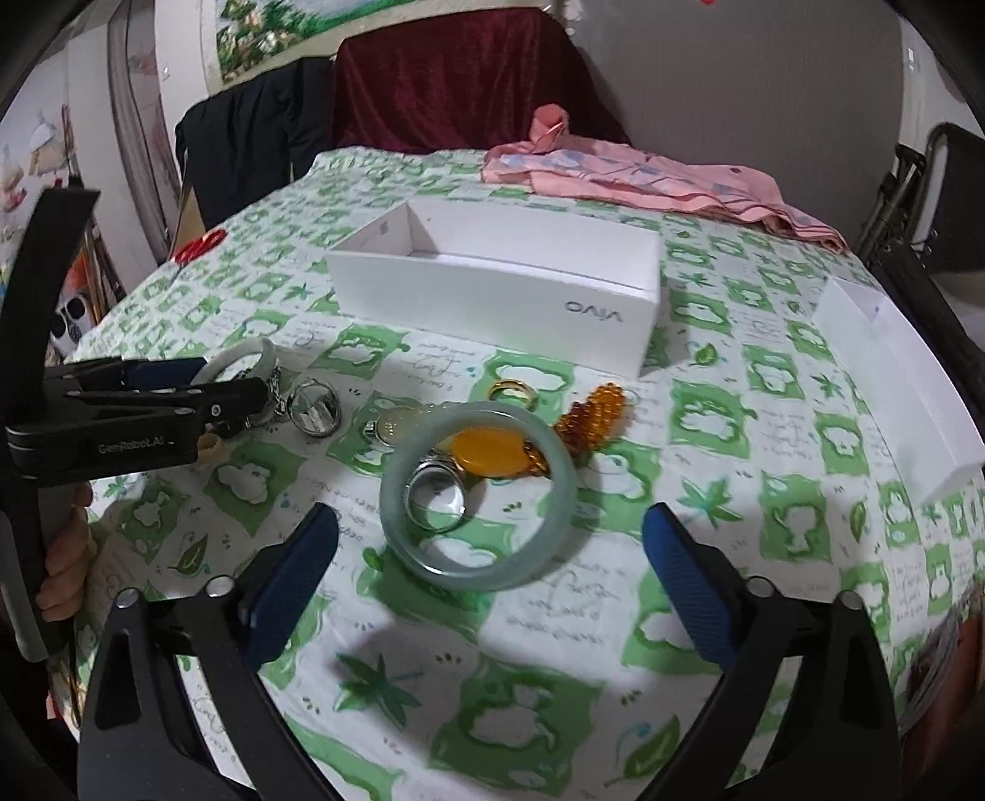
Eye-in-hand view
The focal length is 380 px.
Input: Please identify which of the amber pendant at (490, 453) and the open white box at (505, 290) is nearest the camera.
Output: That would be the amber pendant.
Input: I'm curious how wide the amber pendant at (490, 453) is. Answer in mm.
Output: About 20mm.
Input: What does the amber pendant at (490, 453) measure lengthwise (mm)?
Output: It measures roughly 30mm.
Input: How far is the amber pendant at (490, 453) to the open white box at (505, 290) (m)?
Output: It's about 0.078m.
